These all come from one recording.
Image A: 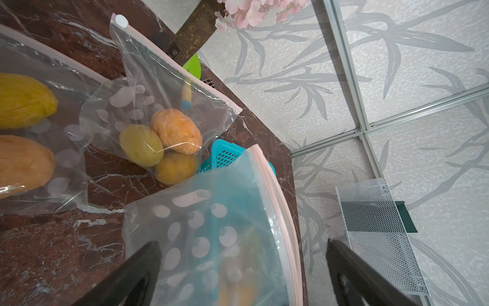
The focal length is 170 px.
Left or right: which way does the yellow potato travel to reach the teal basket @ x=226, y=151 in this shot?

right

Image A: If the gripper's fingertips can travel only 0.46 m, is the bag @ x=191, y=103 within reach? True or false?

true

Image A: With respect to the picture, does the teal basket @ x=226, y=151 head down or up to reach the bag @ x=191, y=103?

up

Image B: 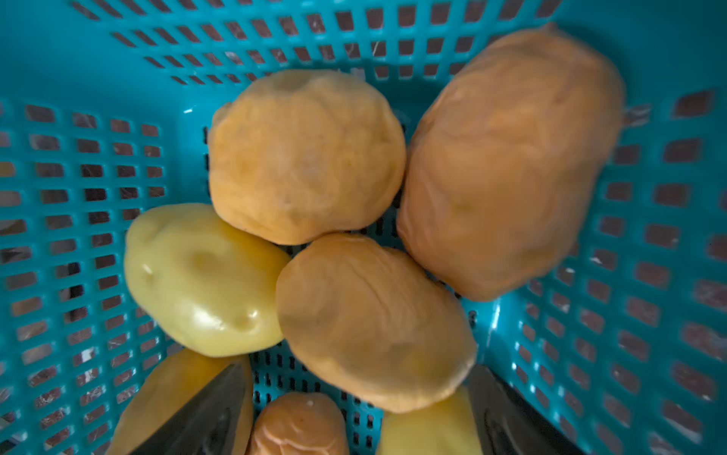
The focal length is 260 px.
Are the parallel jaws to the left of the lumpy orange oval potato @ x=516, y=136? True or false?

true

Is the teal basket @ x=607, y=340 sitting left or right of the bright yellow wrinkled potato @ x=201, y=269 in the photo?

right

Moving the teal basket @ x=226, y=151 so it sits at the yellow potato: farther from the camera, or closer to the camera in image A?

closer

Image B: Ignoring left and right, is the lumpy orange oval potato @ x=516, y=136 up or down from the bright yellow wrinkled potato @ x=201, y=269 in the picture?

up

